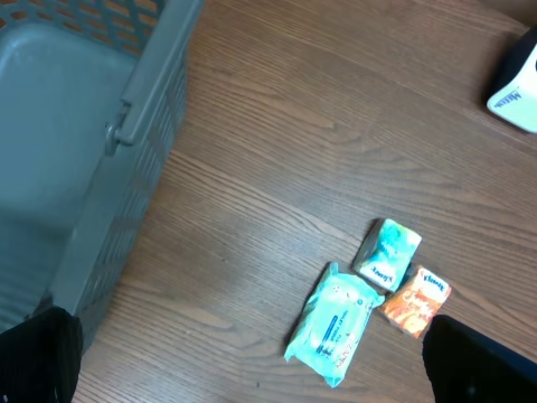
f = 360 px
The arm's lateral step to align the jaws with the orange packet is 19.1 cm right.
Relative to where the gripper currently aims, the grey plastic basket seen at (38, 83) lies 24.9 cm left and 1.2 cm up.
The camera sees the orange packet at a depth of 42.4 cm.
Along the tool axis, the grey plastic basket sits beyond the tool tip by 37.0 cm.
